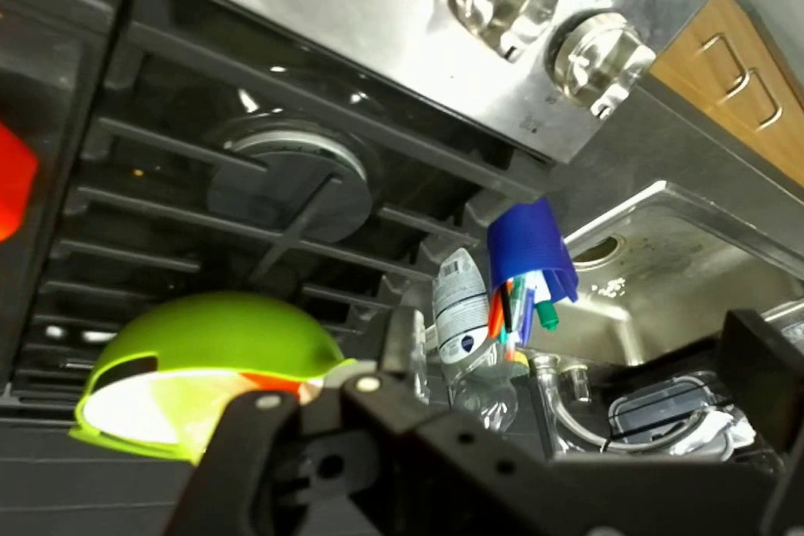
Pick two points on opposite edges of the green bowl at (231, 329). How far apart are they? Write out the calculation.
Real size: about 19.9 cm
Opposite edges: (80, 439), (306, 313)
Size in pixels = sqrt((306 - 80)^2 + (439 - 313)^2) = 259 px
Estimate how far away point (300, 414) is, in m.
0.109
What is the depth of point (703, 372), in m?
0.973
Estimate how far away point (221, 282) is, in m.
0.418
